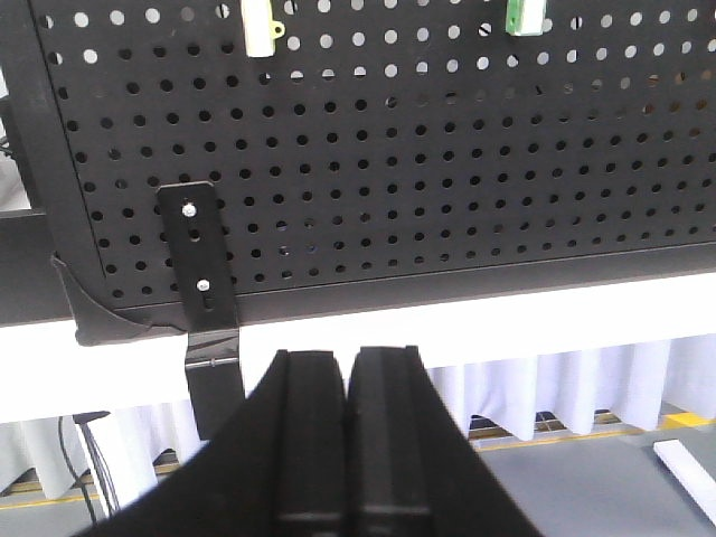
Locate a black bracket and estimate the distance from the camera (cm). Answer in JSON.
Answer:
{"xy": [199, 274], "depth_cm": 31.2}

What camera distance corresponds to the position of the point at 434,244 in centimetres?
32.7

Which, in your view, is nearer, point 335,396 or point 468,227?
point 335,396

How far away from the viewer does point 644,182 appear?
12.88 inches

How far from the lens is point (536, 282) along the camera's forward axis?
1.144 feet

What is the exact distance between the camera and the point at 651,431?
1.362 metres

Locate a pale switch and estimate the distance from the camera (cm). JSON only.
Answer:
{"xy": [260, 27], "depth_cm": 25.2}

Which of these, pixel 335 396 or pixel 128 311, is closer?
pixel 335 396

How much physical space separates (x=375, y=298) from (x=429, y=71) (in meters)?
0.136

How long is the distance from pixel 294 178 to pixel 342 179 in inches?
1.03

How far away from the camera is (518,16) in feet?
0.860

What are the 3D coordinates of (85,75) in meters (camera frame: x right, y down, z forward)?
(-0.124, -0.080, 0.264)

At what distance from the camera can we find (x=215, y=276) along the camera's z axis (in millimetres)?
314

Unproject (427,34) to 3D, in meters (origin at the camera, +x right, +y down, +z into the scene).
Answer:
(0.041, -0.104, 0.275)

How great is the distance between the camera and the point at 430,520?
6.7cm

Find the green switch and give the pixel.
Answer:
[525,15]

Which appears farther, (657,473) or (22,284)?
(657,473)

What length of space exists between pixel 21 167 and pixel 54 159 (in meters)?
0.107

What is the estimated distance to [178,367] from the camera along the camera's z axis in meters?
0.316

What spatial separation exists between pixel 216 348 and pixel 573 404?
1.223 metres
